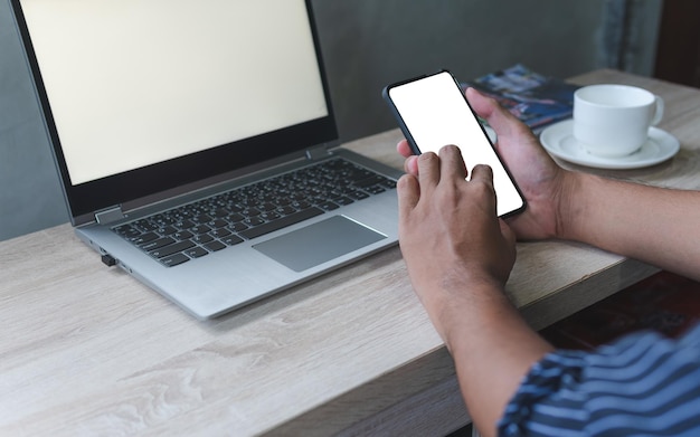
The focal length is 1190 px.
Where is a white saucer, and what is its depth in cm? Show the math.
Location: (580, 157)
Edges: (542, 143), (675, 153)
Span in the image = √((675 − 542)² + (153 − 143)²) = 133 px
Real span ≈ 13.9 cm
Depth = focal length × real span ÷ span in the image = 1190 × 13.9 ÷ 133 = 124.4 cm
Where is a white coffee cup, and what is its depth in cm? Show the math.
Location: (614, 117)
Edges: (574, 124), (662, 111)
Span in the image = √((662 − 574)² + (124 − 111)²) = 89 px
Real span ≈ 9.0 cm
Depth = focal length × real span ÷ span in the image = 1190 × 9.0 ÷ 89 = 120.3 cm
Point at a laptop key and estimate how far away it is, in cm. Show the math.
Location: (281, 222)
Edges: (240, 235), (321, 209)
Span in the image = √((321 − 240)² + (235 − 209)²) = 85 px
Real span ≈ 7.8 cm
Depth = focal length × real span ÷ span in the image = 1190 × 7.8 ÷ 85 = 109.2 cm
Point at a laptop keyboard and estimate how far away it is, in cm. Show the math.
Location: (252, 210)
Edges: (126, 239), (390, 179)
Span in the image = √((390 − 126)² + (239 − 179)²) = 271 px
Real span ≈ 25.5 cm
Depth = focal length × real span ÷ span in the image = 1190 × 25.5 ÷ 271 = 112.0 cm
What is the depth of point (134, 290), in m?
1.03
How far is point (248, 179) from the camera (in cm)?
119.6
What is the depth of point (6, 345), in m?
0.97
